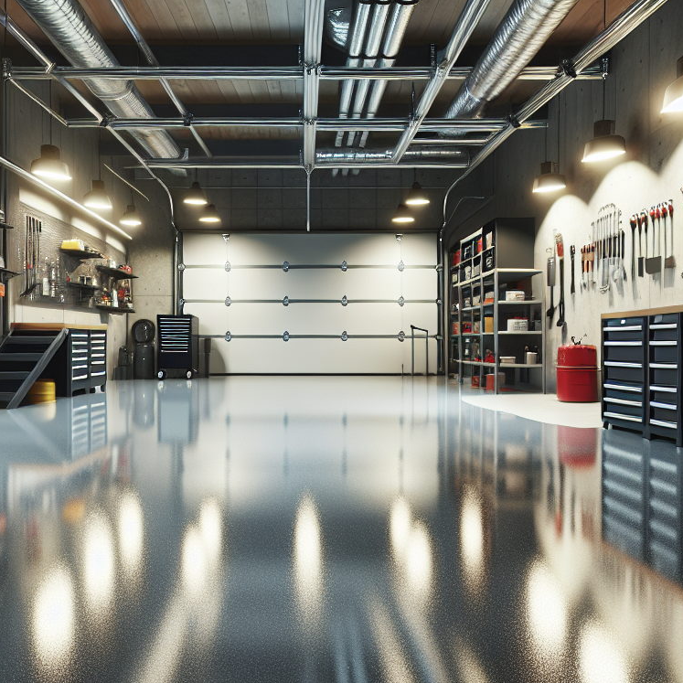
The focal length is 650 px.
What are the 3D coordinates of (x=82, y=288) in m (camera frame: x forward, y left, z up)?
(9.65, 3.90, 0.80)

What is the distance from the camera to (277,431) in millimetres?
4799

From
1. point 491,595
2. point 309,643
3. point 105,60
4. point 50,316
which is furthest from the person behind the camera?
point 50,316

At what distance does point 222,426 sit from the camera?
5043mm

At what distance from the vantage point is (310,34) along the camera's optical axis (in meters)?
5.31

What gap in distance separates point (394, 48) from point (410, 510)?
16.2ft

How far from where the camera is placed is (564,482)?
3089 millimetres

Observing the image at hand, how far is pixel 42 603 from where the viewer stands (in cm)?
155

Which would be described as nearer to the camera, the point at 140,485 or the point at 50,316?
the point at 140,485

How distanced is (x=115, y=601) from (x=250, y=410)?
4.69 metres

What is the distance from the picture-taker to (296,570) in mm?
1806

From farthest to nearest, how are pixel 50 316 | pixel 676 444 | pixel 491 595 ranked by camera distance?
pixel 50 316
pixel 676 444
pixel 491 595

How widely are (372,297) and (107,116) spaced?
21.6 feet

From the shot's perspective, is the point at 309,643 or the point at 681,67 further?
the point at 681,67

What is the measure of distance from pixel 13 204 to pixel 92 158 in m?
3.45

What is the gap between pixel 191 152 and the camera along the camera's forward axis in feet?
37.2

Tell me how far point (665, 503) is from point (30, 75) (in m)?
6.87

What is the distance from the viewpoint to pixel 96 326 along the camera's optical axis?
8.45 m

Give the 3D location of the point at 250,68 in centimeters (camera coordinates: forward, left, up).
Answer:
(629, 88, 260)

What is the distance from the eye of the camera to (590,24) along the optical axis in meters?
7.16

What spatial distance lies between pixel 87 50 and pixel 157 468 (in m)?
4.23

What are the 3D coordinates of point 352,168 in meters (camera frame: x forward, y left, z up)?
(11.72, -0.18, 3.05)

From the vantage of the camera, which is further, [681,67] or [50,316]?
[50,316]
